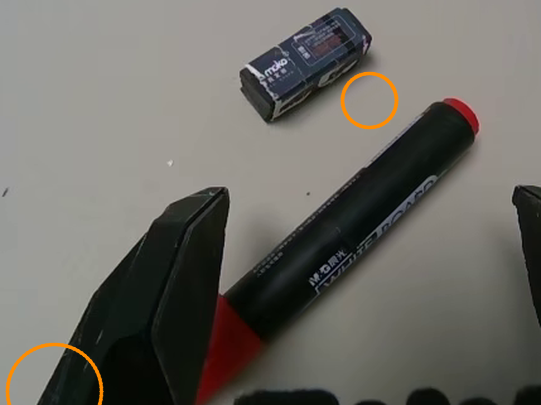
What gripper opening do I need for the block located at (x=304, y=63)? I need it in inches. 0.7 inches
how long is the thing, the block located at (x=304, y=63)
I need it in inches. 1.8 inches
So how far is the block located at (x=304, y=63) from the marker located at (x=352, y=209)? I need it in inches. 1.9 inches
